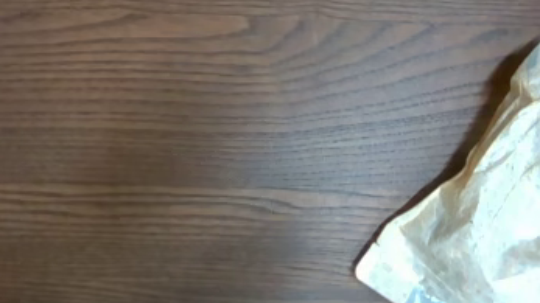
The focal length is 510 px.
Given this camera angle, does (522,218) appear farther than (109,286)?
No

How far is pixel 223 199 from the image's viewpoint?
36.0 cm

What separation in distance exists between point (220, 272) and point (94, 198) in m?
0.104

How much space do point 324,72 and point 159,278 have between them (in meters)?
0.189

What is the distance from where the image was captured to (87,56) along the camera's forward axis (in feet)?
1.197

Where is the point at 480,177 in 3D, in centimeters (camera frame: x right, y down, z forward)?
(13.6, 1.7, 32.5)

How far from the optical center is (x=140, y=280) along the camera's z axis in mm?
356

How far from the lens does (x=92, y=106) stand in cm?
36.3

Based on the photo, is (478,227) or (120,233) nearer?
(478,227)

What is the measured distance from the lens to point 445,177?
365 mm

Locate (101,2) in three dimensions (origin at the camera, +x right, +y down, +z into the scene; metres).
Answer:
(-0.119, -0.105, 0.368)

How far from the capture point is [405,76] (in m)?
0.369

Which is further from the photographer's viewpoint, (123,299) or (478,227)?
(123,299)

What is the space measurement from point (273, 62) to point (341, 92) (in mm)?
53

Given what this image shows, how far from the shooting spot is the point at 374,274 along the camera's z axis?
34.9 cm

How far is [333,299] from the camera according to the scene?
35.7 cm

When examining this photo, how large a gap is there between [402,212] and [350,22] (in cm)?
14.1

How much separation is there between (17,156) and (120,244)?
0.096m

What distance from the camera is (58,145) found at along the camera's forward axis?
361 mm

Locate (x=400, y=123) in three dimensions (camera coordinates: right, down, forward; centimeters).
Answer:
(9.4, -2.0, 36.6)

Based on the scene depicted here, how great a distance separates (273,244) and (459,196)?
0.131 m
